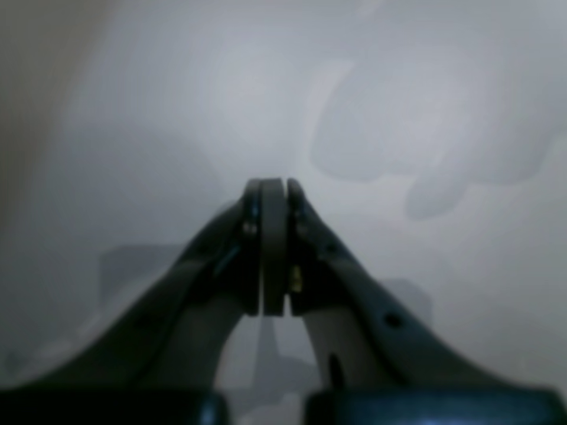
[INFO] the surface at (65, 152) depth (from camera): 6.2 inches
[INFO] measured depth of the surface at (283, 333): 5.8 inches
[INFO] camera range to the surface at (30, 172): 6.4 inches
[INFO] line length the surface at (30, 172) to the surface at (276, 389): 6.5 inches
[INFO] the surface at (150, 208) distance from lens: 6.0 inches
